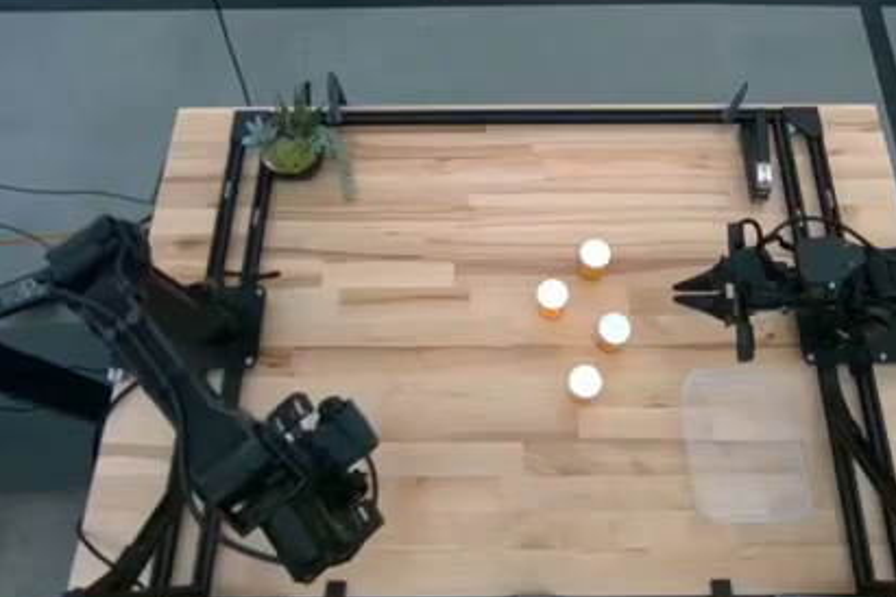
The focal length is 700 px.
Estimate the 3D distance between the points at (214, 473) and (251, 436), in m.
0.04
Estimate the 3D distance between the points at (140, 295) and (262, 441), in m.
0.17
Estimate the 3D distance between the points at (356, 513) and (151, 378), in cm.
25.7
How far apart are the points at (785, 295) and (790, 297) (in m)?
0.01
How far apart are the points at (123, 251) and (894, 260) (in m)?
0.86
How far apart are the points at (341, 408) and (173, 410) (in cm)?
18.2
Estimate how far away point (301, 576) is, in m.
0.62
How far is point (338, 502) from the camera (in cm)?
74.0
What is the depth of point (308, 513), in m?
0.64
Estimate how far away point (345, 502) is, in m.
0.75
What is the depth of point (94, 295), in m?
0.60
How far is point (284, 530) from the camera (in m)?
0.61
